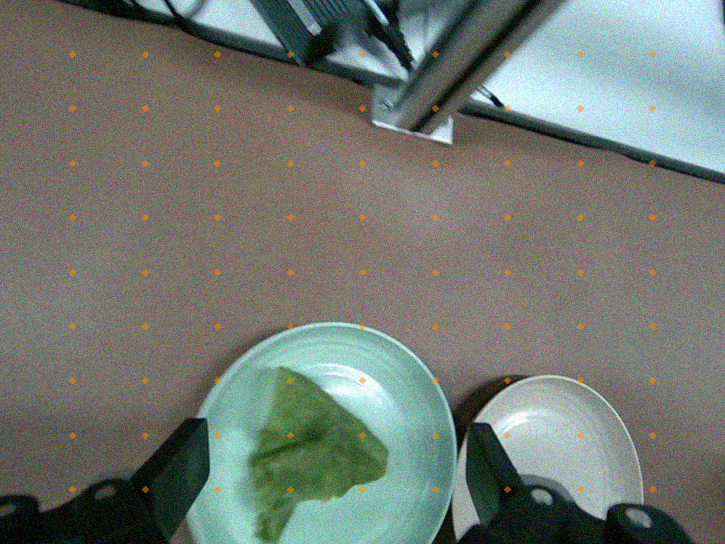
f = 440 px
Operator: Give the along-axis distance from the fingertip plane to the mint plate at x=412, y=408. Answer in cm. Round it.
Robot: Approximately 18 cm.
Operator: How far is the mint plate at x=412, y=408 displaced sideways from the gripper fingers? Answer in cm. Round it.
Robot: It comes to 5 cm to the right.
